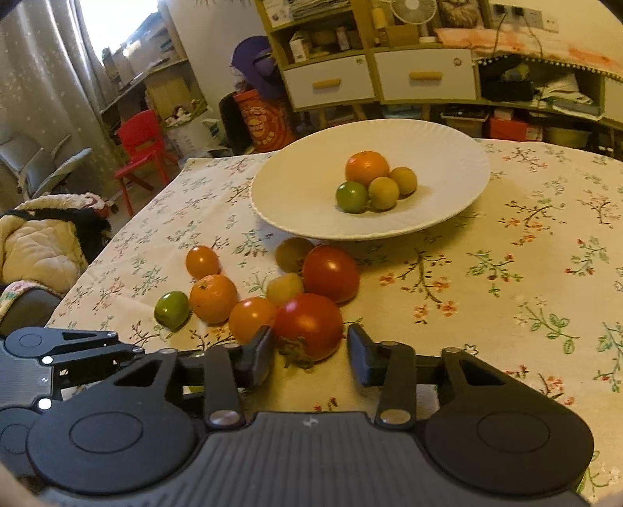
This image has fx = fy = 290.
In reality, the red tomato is 36 millimeters wide.
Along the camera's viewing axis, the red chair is 1314 millimeters out.
